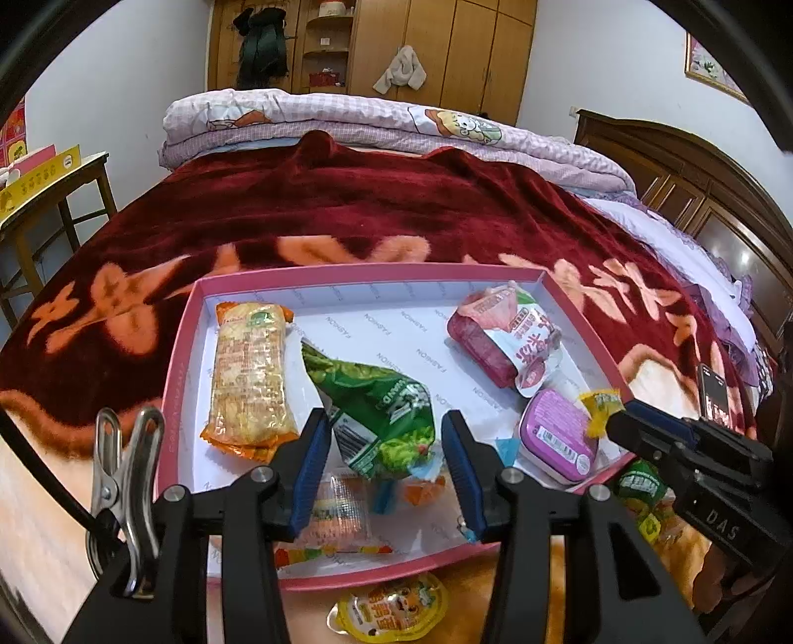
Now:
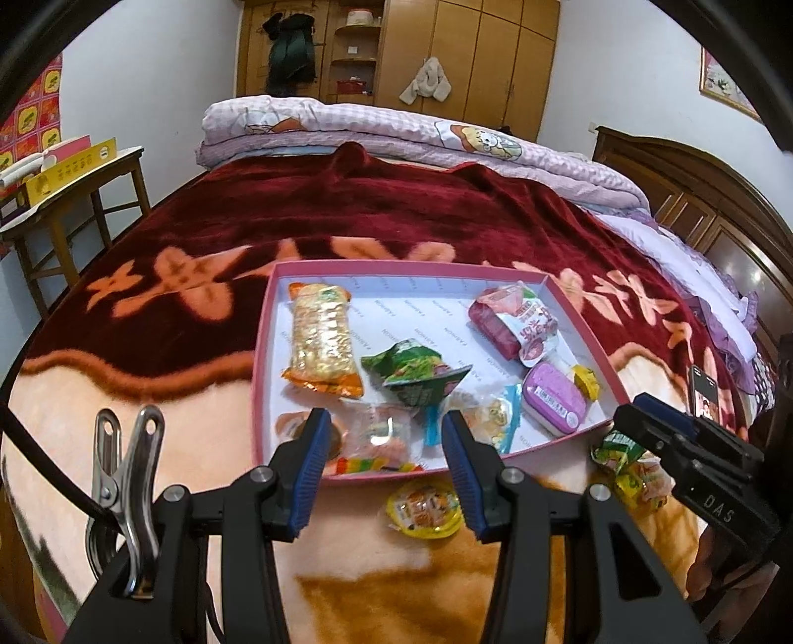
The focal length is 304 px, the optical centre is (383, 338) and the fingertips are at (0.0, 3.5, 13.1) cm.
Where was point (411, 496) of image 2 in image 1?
[371, 594]
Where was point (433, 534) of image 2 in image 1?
[402, 636]
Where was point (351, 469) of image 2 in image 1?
[293, 560]
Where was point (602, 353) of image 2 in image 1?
[611, 363]
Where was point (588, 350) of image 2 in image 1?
[595, 361]
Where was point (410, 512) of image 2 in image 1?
[370, 616]
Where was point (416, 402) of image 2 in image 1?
[378, 466]
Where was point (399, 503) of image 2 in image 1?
[355, 604]
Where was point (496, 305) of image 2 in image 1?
[484, 318]
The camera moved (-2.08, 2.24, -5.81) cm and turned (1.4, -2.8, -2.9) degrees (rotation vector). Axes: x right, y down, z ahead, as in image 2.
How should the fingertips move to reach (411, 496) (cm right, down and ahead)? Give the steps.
Match in image 1: (371, 594)
Lens distortion: too large to triangulate
Depth by eye ≈ 14.7 cm
Right of the camera ≈ 1.5 cm
Down from the camera ≈ 8.4 cm
Offset = (right, down, depth) - fingertips = (1.5, 8.4, 14.7) - (0.0, 3.5, 13.1) = (1.5, 4.9, 1.6) cm
Would the fingertips close on that exact spot? no
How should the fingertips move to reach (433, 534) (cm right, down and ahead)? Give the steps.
Match in image 1: (402, 636)
Lens distortion: too large to triangulate
Depth by eye ≈ 13.4 cm
Right of the camera ≈ 2.6 cm
Down from the camera ≈ 10.2 cm
Offset = (right, down, depth) - fingertips = (2.6, 10.2, 13.4) - (0.0, 3.5, 13.1) = (2.6, 6.7, 0.3) cm
Would the fingertips close on that exact spot? no
